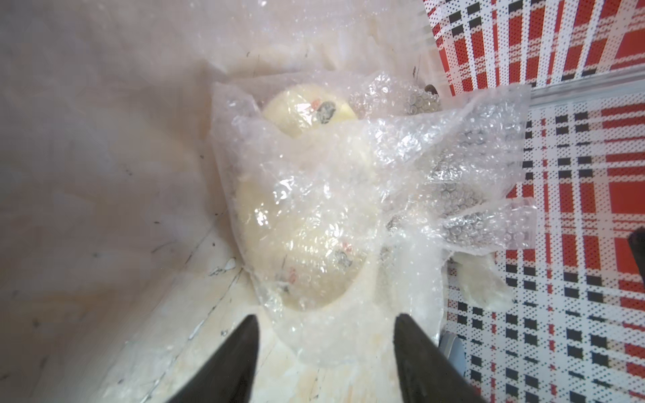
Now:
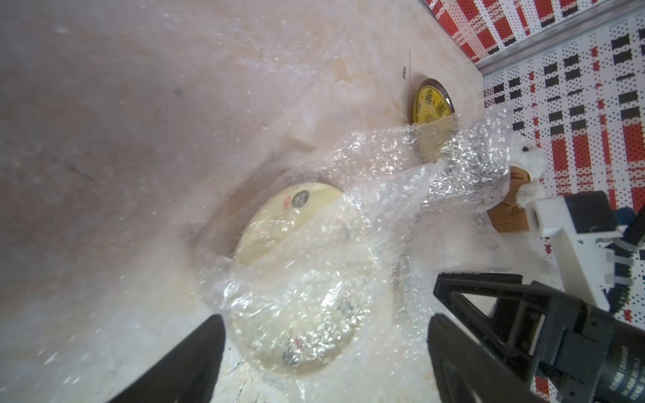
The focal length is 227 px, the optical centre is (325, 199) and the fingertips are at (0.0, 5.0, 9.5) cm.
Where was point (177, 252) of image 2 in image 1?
[184, 82]
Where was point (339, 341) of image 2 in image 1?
[328, 291]
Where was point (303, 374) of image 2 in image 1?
[291, 307]
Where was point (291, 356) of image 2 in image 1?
[284, 281]
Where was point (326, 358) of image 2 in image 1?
[313, 301]
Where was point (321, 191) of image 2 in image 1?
[346, 114]
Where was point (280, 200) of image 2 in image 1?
[309, 96]
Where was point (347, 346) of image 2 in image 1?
[333, 300]
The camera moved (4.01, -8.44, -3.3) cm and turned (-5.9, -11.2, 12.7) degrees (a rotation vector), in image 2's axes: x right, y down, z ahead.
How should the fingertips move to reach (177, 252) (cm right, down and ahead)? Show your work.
Same point in image 1: (184, 82)
Lens distortion: small
With the camera's turn undone = (184, 82) rotated by (5.9, 11.2, -12.7) degrees = (211, 93)
Parallax in y = 93 - 252 = -159 px
Pixels from centre = 93 - 199 = -106 px
Depth = (focal length * move down - pixels from centre * move ahead) / parallax = (227 * (-8.44) - (-106) * (-3.3)) / (-159) = (-1915.88 - 349.8) / (-159) = -2265.68 / (-159) = 14.2 cm
Right of the camera ≈ -9.3 cm
Down from the camera ≈ 3.2 cm
Offset = (right, down, depth) - fingertips = (-9.3, 3.2, 14.2) - (0.0, 5.0, 9.5) = (-9.3, -1.8, 4.7) cm
Between the fingers? no
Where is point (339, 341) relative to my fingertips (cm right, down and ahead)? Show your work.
Same point in image 1: (328, 291)
Lens distortion: small
With the camera's turn undone = (328, 291) rotated by (5.9, 11.2, -12.7) degrees = (390, 259)
Parallax in y = 259 - 341 = -82 px
Pixels from centre = 259 - 199 = 60 px
Depth = (focal length * move down - pixels from centre * move ahead) / parallax = (227 * (-8.44) - 60 * (-3.3)) / (-82) = (-1915.88 - (-198)) / (-82) = -1717.88 / (-82) = 20.9 cm
Right of the camera ≈ 1.4 cm
Down from the camera ≈ 12.3 cm
Offset = (right, down, depth) - fingertips = (1.4, 12.3, 20.9) - (0.0, 5.0, 9.5) = (1.4, 7.3, 11.4) cm
Between the fingers? no
